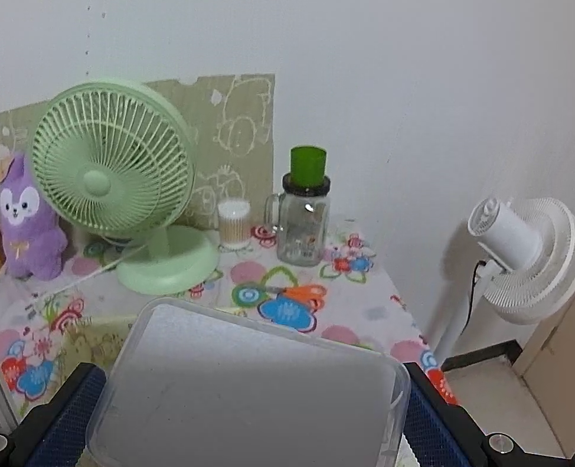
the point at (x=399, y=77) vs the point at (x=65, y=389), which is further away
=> The point at (x=399, y=77) sits farther back.
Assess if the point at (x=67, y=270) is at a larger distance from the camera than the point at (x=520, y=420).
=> No
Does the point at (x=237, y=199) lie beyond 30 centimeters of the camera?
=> Yes
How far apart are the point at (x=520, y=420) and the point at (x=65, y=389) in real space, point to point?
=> About 153.4 centimeters, straight-line.
